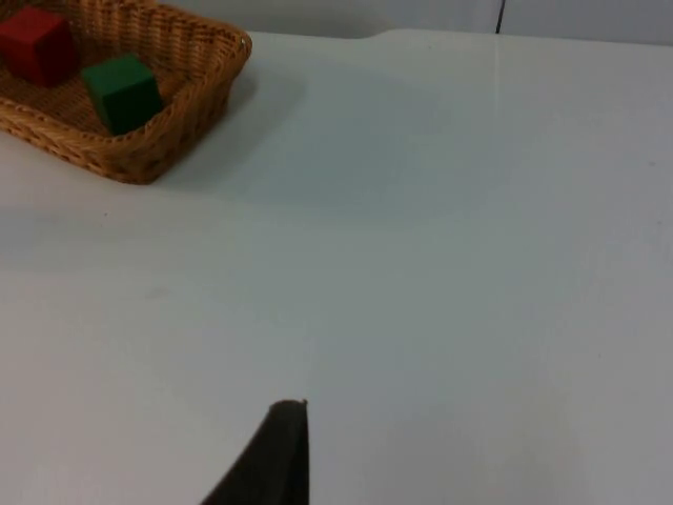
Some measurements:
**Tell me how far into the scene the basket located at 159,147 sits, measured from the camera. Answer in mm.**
about 537 mm

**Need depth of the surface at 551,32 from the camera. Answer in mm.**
about 706 mm

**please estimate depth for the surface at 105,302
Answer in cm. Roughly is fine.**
about 48 cm

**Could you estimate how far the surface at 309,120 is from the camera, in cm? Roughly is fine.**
about 62 cm

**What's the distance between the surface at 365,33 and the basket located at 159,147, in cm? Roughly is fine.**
about 32 cm

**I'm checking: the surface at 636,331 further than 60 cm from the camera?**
no

